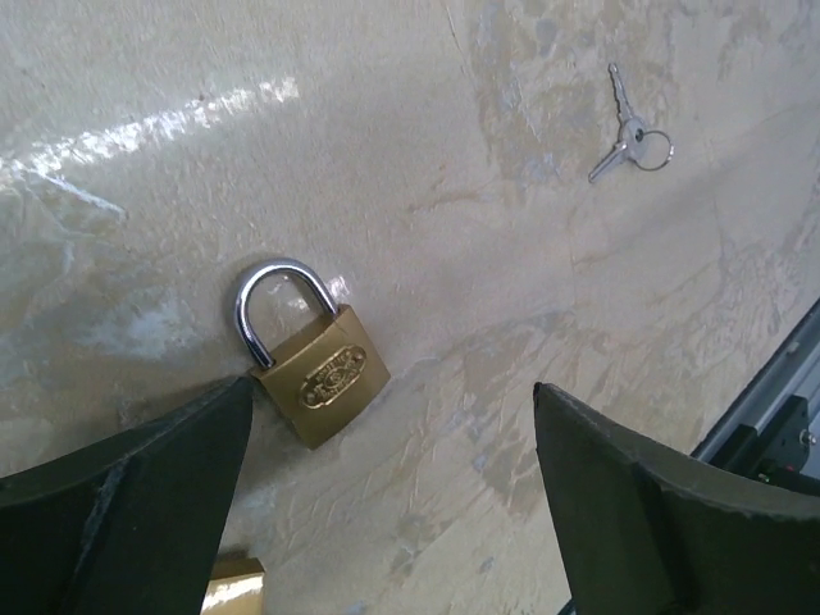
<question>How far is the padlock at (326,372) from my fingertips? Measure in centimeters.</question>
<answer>2.3 centimeters</answer>
